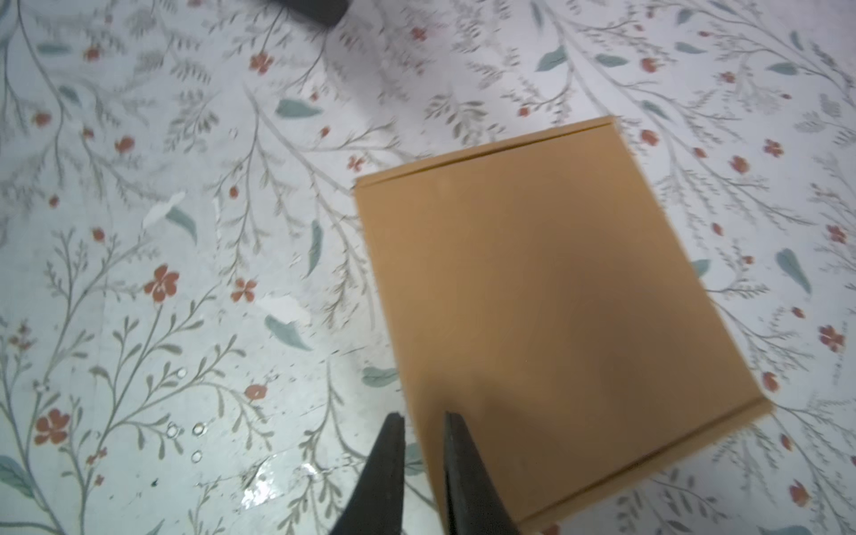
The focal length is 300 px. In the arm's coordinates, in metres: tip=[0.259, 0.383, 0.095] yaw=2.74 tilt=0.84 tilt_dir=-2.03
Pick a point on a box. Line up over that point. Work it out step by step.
Box: pixel (557, 331)
Where the gripper would land: (421, 423)
Offset right in the image ≈ 0.062 m
Offset up in the image ≈ 0.036 m
Image right, in the arm's axes = (cos(yaw), sin(yaw)) = (cos(2.74), sin(2.74)) = (-0.920, 0.391)
Image up, in the arm's axes = (-sin(yaw), cos(yaw)) = (-0.391, -0.920)
Move = offset right · image right + offset up · image up = 0.062 · (-0.920, 0.391) + 0.036 · (-0.391, -0.920) = (-0.071, -0.009) m
Goal = tip + move = (0.259, 0.383) + (-0.071, -0.009) = (0.188, 0.374) m
Distance to move = √((-0.071)² + (-0.009)²) = 0.072 m
Lined up before moving (within 0.02 m)? 0.072 ≥ 0.02, so no
